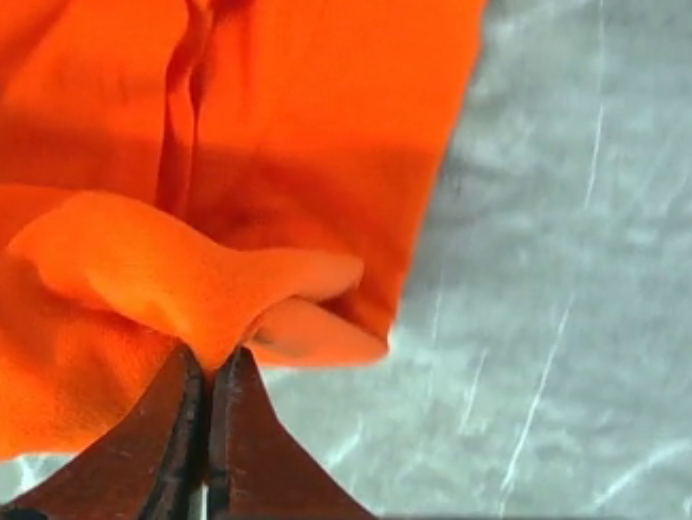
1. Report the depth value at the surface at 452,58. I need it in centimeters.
about 25.0 cm
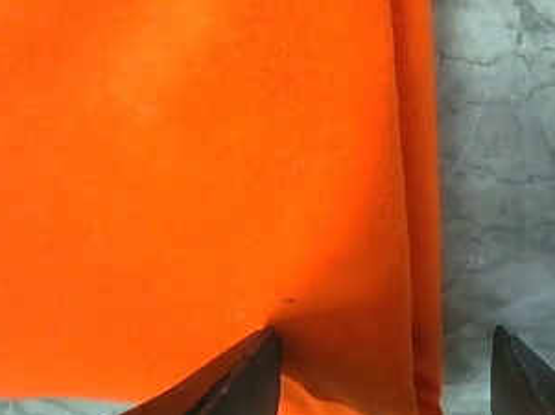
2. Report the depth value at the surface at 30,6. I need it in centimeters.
about 13.9 cm
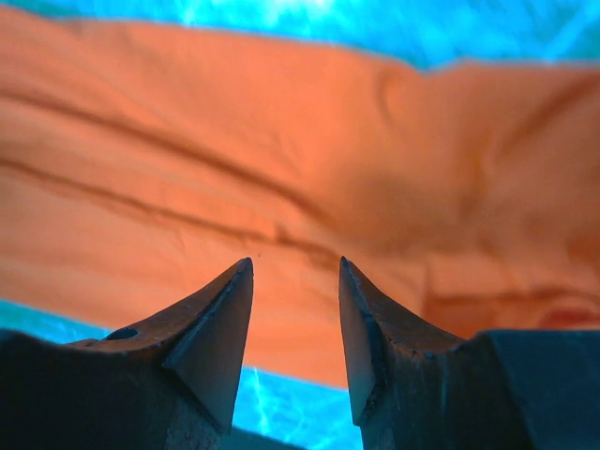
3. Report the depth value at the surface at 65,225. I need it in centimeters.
about 24.9 cm
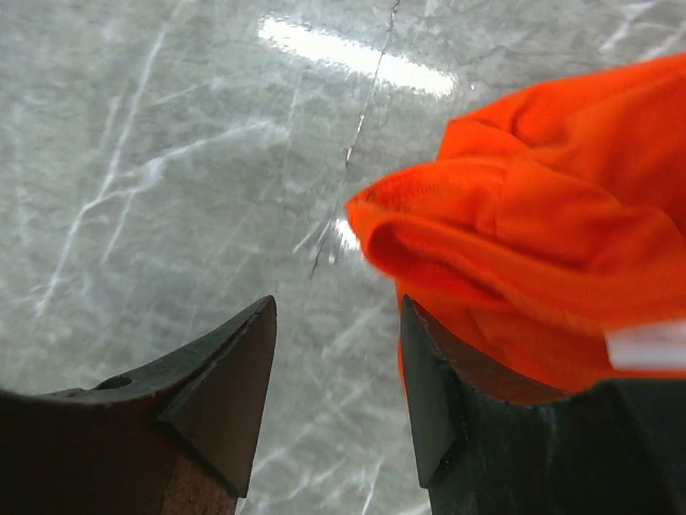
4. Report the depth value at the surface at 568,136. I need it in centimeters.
about 15.7 cm
